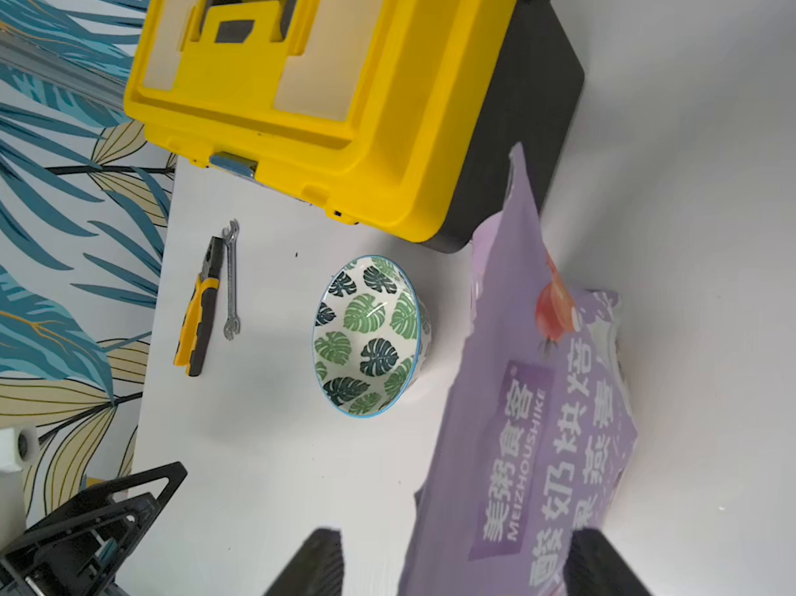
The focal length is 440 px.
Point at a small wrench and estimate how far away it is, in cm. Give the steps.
Pixel: (228, 231)
Edges: (229, 222), (232, 340)
Size in the image = √((232 − 229)² + (340 − 222)²) = 118 px
True size ≈ 14.9 cm
Distance = focal length × true size ÷ size in the image = 440 × 14.9 ÷ 118 = 55.6 cm
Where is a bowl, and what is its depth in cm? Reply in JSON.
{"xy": [373, 332], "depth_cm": 41.6}
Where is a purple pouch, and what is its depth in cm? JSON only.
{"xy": [536, 437], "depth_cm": 15.3}
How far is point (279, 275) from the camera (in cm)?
52.9
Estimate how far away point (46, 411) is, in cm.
65.3
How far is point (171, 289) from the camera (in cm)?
67.9
